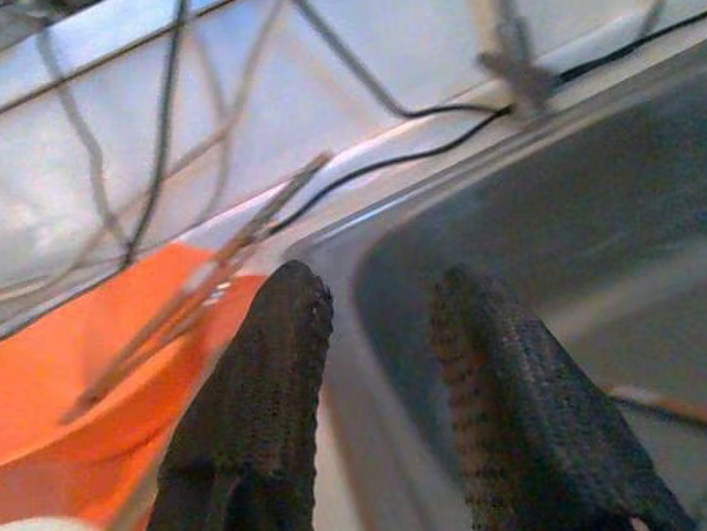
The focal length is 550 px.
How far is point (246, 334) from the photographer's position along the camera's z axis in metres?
0.079

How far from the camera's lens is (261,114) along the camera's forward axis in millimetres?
488

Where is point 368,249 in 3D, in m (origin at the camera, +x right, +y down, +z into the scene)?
(0.011, -0.012, 0.427)

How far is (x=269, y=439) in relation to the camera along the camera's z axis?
62 millimetres

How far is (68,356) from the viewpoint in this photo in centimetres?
37.2

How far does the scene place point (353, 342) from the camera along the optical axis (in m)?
0.325

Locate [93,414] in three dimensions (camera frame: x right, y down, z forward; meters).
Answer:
(-0.122, 0.070, 0.253)

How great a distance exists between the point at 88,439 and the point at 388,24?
1.348 feet

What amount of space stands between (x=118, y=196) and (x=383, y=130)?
25.3cm

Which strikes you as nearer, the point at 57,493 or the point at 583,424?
the point at 583,424

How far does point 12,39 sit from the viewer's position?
0.406 metres

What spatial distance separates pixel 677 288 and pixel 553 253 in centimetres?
12.6

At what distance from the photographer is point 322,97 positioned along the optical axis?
19.68 inches

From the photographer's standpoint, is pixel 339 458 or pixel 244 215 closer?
pixel 339 458

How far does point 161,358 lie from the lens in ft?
0.884

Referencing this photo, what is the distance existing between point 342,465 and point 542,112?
1.215ft

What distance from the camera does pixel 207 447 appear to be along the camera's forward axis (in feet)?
0.207

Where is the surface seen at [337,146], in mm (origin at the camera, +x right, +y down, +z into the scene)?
(-16, -113, 522)

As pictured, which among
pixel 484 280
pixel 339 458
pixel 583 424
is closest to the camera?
pixel 583 424

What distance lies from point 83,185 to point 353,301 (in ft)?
0.907

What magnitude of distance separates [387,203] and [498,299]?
393 mm

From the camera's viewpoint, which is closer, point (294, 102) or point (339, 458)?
point (339, 458)

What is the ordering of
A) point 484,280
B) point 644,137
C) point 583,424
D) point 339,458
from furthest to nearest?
point 644,137 > point 339,458 > point 484,280 > point 583,424
